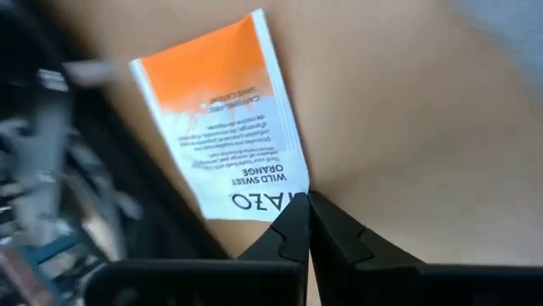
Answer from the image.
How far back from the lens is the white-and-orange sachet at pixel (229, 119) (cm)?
11.7

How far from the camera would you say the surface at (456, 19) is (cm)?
6.8

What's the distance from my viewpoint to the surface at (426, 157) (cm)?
8.5

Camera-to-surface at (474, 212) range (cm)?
8.4

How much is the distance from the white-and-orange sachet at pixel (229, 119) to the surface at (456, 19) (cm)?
8.3

